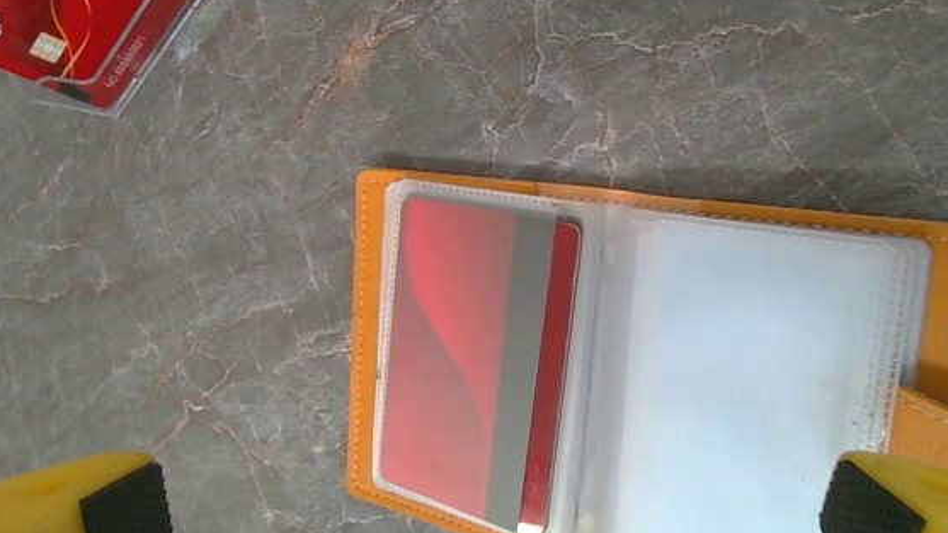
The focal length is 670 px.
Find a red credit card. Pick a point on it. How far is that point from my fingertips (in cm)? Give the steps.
Where the fingertips would meet: pixel (494, 481), depth ≈ 9.3 cm
Red credit card: pixel (482, 271), depth ≈ 17.8 cm
Ahead = object depth - fingertip depth = 17.8 - 9.3 = 8.5 cm
Right of the fingertips ≈ -0.3 cm
Down from the fingertips ≈ -2.4 cm
Straight-line distance = √(ahead² + right² + down²) = √(8.5² + (-0.3)² + (-2.4)²) = 8.8 cm
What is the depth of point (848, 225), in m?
0.14
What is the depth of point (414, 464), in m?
0.19
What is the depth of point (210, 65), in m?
0.23
